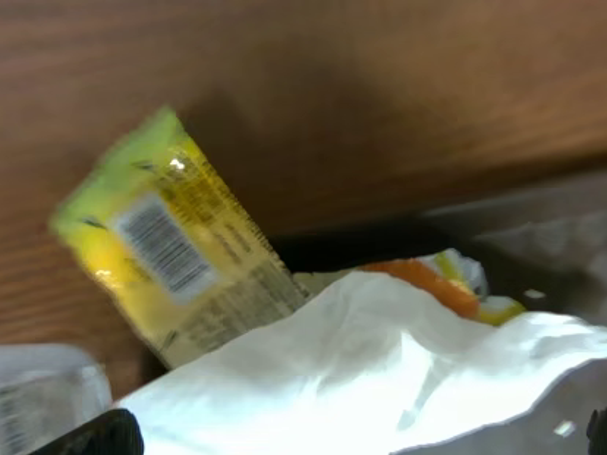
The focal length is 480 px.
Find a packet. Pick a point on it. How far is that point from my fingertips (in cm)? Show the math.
Where the fingertips would meet: pixel (365, 434), depth ≈ 9.5 cm
Packet: pixel (153, 225), depth ≈ 13.3 cm
Forward = object depth - fingertip depth = 13.3 - 9.5 = 3.8 cm
Right of the fingertips ≈ -6.0 cm
Down from the fingertips ≈ -4.5 cm
Straight-line distance = √(forward² + right² + down²) = √(3.8² + (-6.0)² + (-4.5)²) = 8.4 cm
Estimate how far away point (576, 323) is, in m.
0.143
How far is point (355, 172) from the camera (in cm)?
18.4
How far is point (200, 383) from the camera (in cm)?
12.5
